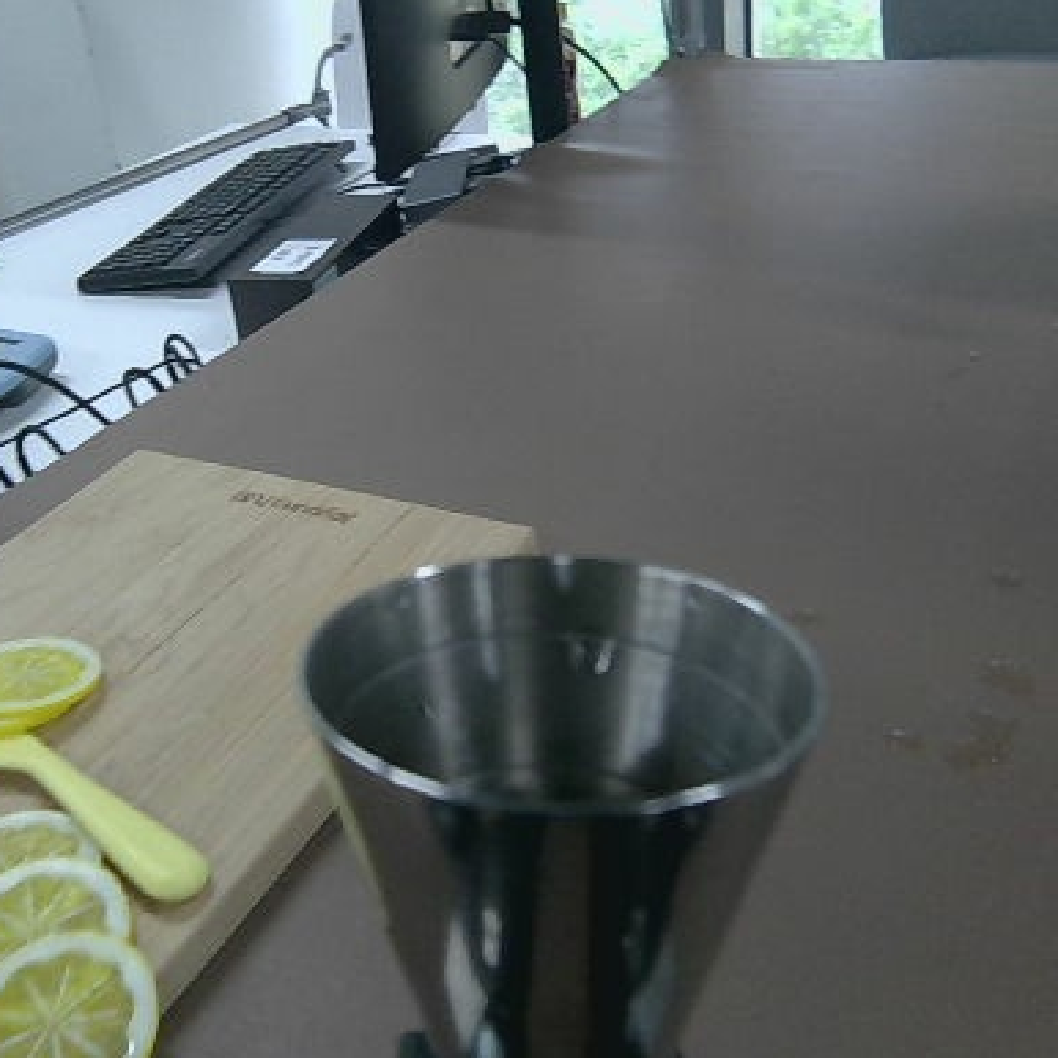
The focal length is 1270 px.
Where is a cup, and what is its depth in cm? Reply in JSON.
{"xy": [568, 741], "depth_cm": 13.3}
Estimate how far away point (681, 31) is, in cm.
147.2
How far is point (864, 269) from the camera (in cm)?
85.9
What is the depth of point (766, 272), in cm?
87.3
